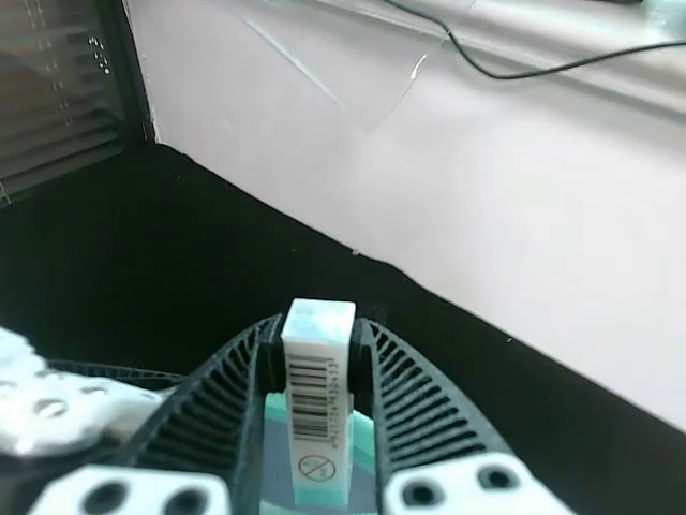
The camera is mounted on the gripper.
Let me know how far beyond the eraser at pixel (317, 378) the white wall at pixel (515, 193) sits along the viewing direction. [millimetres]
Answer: 259 mm
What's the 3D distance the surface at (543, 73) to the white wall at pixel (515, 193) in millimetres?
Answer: 104 mm
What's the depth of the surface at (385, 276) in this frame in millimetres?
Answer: 518 mm
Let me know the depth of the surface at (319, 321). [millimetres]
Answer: 128 mm
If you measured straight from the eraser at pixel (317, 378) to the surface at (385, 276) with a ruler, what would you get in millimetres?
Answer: 395 mm
